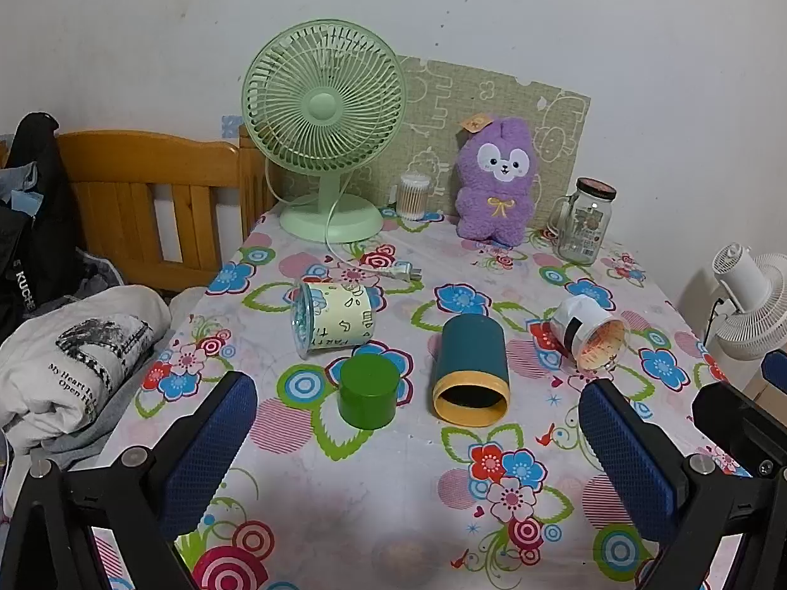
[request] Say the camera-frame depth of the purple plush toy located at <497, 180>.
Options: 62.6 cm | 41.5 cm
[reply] 62.6 cm
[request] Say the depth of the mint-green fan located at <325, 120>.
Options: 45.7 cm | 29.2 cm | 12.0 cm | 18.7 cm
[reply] 45.7 cm
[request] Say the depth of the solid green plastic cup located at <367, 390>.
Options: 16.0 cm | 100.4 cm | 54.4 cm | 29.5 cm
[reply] 29.5 cm
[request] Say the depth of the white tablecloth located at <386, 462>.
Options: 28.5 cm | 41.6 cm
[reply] 28.5 cm
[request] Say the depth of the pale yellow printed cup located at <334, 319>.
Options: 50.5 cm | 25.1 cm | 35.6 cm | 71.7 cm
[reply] 35.6 cm
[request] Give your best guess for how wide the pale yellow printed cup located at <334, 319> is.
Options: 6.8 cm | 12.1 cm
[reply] 6.8 cm
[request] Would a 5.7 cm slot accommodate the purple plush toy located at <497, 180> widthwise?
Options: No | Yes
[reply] No
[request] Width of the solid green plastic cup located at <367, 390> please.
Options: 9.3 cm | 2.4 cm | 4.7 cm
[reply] 4.7 cm
